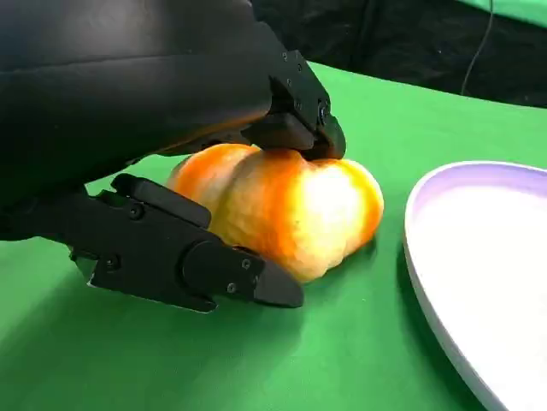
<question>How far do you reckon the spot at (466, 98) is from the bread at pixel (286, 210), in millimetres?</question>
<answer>About 400 mm</answer>
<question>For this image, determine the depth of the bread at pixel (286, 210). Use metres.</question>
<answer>About 0.121 m</answer>
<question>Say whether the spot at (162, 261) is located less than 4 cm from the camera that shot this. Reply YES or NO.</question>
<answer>NO</answer>
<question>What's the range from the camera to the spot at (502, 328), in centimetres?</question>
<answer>About 14.6 cm</answer>
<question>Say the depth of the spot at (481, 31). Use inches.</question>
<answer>About 26.4 in</answer>
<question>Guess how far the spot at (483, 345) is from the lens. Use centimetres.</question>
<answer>About 13.6 cm</answer>
